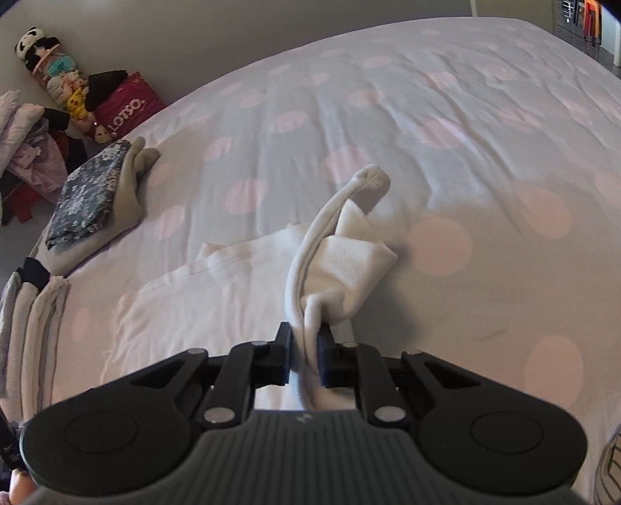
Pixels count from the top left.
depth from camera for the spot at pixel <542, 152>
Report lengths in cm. 27.4 centimeters
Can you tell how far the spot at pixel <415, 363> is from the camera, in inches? 3.2 inches
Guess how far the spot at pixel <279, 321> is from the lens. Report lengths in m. 0.288 meters
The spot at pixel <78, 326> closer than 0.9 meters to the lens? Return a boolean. True
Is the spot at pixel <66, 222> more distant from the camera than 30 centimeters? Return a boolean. True
